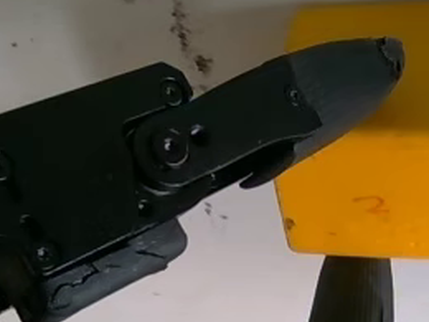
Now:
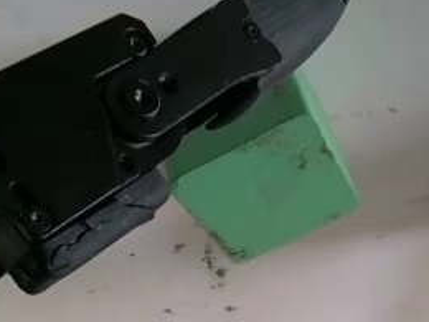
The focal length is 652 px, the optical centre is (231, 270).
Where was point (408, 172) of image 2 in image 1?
out of view
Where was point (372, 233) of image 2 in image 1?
out of view
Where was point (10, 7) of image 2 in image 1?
out of view
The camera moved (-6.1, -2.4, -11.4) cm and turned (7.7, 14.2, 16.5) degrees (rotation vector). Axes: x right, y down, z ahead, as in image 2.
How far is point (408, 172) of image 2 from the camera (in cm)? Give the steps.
Match in image 1: out of view, so can't triangulate
Depth by eye ≈ 26.9 cm
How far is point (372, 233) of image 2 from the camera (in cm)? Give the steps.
Match in image 1: out of view, so can't triangulate
Depth by eye ≈ 29.6 cm
